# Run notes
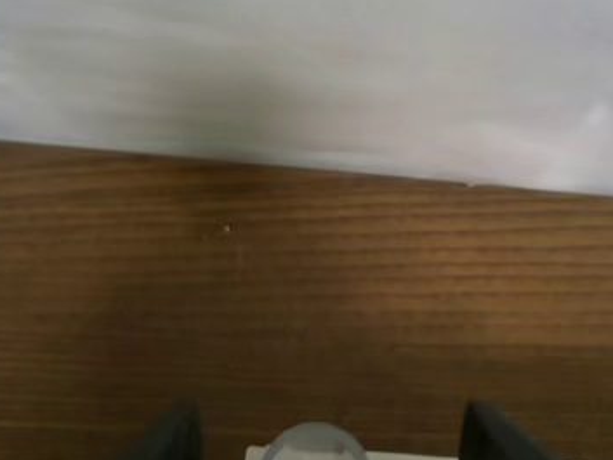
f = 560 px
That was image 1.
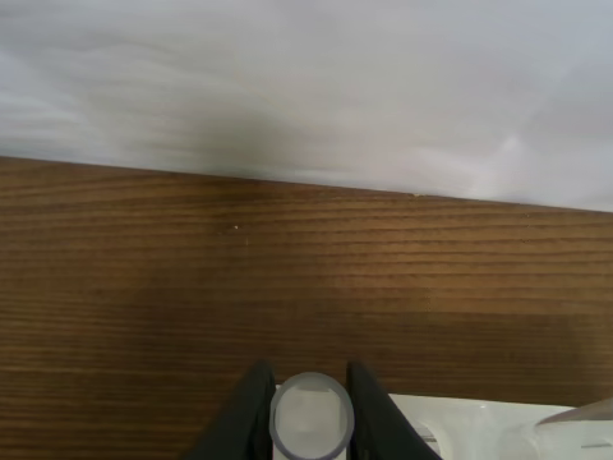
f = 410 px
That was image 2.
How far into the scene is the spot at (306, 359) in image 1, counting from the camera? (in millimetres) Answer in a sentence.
The camera is separated from the spot at (306, 359) in image 1 by 225 millimeters.
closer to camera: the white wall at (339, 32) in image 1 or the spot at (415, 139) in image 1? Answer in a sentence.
Depth-wise, of the white wall at (339, 32) in image 1 and the spot at (415, 139) in image 1, the nearer is the white wall at (339, 32) in image 1.
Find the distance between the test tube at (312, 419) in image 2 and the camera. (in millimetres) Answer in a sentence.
The test tube at (312, 419) in image 2 sits 76 millimeters from the camera.
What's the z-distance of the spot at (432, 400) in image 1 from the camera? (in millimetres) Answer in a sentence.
The distance between the lens and the spot at (432, 400) in image 1 is 219 millimeters.
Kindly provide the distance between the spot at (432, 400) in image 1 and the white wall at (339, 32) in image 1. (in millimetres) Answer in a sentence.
From the spot at (432, 400) in image 1 to the white wall at (339, 32) in image 1 it is 145 millimeters.
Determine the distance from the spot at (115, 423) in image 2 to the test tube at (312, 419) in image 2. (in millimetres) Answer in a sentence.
The spot at (115, 423) in image 2 and the test tube at (312, 419) in image 2 sit about 157 millimeters from each other.
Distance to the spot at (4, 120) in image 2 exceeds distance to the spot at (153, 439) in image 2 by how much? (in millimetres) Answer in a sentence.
The front-to-back separation from the spot at (153, 439) in image 2 back to the spot at (4, 120) in image 2 is 49 millimeters.
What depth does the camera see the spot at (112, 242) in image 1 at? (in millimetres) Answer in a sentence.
Along the camera's viewing axis, the spot at (112, 242) in image 1 is 246 millimeters out.
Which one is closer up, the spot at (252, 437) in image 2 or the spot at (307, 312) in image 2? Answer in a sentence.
Of the spot at (307, 312) in image 2 and the spot at (252, 437) in image 2, the one nearer the lens is the spot at (252, 437) in image 2.
